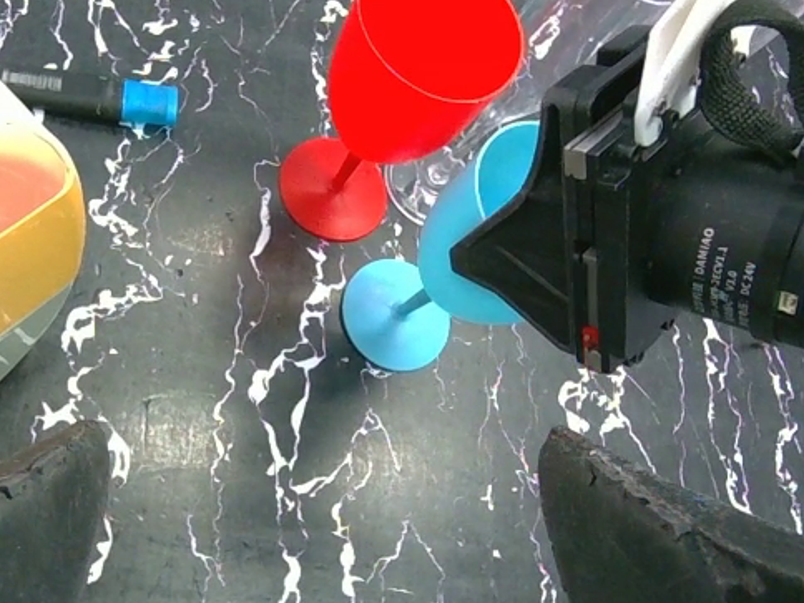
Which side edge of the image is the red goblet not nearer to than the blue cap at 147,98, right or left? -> left
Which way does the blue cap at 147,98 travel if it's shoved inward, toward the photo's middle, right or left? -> right
